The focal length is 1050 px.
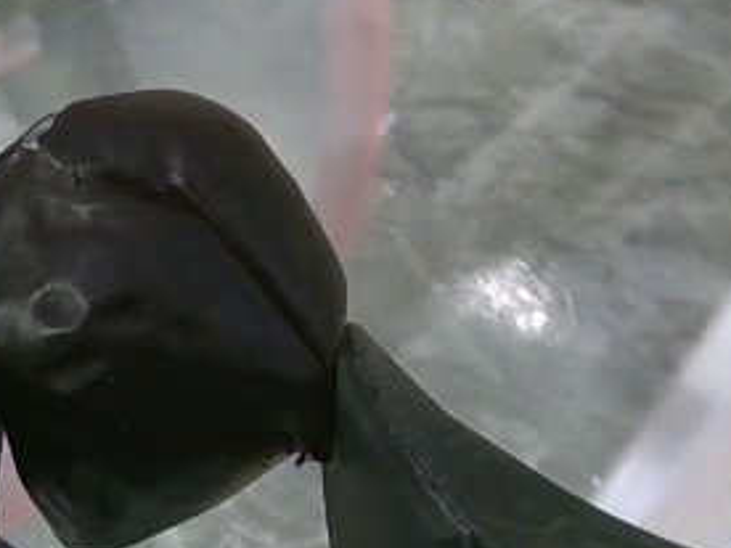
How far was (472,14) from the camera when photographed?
0.935 ft

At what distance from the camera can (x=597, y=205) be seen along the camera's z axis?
281 mm

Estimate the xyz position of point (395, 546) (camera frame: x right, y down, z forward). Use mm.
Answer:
(2, 22, 87)

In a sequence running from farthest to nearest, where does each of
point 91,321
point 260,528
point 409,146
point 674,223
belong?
point 260,528
point 409,146
point 674,223
point 91,321

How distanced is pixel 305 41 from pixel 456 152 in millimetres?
56

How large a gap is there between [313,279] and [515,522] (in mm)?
55

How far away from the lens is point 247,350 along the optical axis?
124 mm

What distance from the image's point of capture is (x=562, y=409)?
0.967 feet

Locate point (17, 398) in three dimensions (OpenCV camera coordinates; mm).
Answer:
(-42, 15, 123)

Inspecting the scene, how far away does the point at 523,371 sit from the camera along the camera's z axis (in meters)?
0.297

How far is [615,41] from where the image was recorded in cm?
27.2

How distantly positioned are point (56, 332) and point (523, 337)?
0.631ft

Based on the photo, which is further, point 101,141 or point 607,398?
point 607,398

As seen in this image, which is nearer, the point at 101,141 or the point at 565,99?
the point at 101,141

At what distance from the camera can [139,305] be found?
12.1 cm

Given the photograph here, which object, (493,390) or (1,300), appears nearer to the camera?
(1,300)

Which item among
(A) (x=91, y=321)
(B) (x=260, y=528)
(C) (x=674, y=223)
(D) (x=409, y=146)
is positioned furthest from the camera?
(B) (x=260, y=528)

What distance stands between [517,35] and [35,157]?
184 mm

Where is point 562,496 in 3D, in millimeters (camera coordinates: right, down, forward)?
(16, 18, 89)

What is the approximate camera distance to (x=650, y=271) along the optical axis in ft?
0.916

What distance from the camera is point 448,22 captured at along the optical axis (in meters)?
0.288

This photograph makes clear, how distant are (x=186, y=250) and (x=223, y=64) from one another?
8.08 inches
